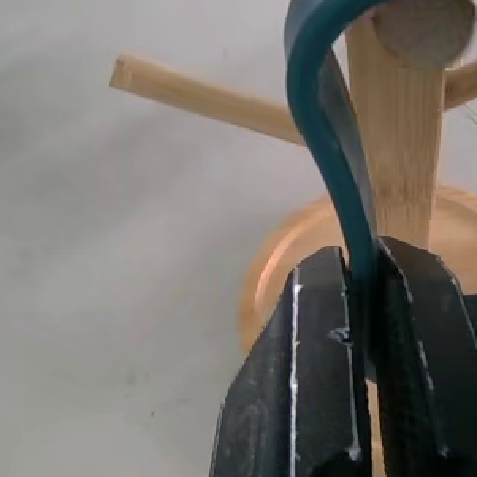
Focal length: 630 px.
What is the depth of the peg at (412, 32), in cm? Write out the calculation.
True size: about 1.3 cm
Edges: (379, 40), (475, 20)
Size in the image = sqrt((475 - 379)^2 + (40 - 20)^2) = 98 px
Distance = focal length * true size / size in the image = 630 * 1.3 / 98 = 8.4 cm
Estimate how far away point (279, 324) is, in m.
0.074
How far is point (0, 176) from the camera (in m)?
0.314
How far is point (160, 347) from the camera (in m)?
0.249
